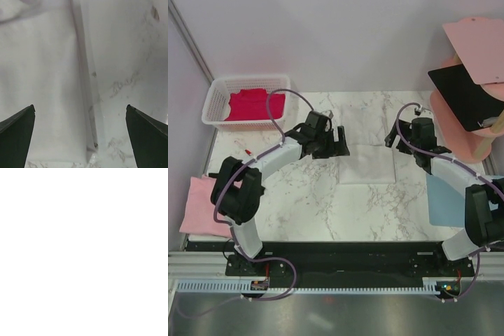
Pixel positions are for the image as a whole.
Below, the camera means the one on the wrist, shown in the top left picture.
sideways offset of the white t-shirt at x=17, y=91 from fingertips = left: 8.0 cm
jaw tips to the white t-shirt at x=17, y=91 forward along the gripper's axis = 5.7 cm
